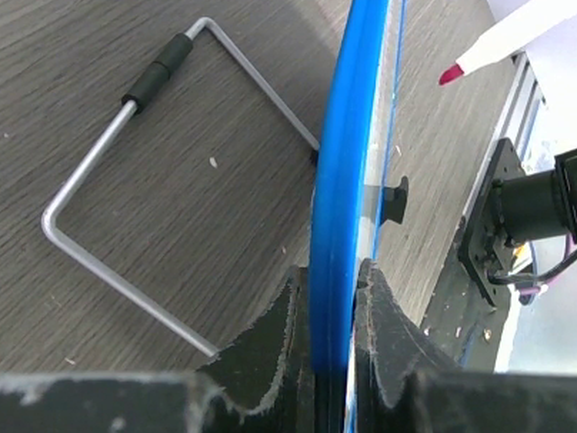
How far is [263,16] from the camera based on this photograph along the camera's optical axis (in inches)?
12.97

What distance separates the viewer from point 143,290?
9.28 inches

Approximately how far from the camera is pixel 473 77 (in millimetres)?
571

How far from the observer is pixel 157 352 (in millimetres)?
234

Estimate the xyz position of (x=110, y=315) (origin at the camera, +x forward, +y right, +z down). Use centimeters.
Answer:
(22.3, -6.8, 3.8)

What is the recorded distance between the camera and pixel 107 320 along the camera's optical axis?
22.2cm

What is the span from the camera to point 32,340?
20.0cm

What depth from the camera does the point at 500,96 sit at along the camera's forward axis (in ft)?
2.046

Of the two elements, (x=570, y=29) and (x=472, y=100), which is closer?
(x=472, y=100)

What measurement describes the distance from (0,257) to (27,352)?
0.109 ft

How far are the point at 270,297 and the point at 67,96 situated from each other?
13.3 cm

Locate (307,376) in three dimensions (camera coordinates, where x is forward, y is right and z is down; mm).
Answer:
(80, 3, 23)

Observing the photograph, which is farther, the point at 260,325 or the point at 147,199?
the point at 147,199

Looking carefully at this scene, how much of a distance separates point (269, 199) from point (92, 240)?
0.104 metres

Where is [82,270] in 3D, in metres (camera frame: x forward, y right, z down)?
(0.218, -0.077, 0.020)

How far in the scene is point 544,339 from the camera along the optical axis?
1.880 feet

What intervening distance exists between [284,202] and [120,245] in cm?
10.5

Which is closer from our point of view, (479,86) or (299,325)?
(299,325)

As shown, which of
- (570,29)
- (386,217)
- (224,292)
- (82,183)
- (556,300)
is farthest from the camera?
(570,29)

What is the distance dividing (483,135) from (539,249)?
15.3cm

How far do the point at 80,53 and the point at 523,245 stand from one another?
1.420 ft

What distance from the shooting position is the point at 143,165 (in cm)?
24.7

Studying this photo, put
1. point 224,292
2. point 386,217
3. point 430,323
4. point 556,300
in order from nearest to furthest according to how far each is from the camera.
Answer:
point 224,292 → point 386,217 → point 430,323 → point 556,300
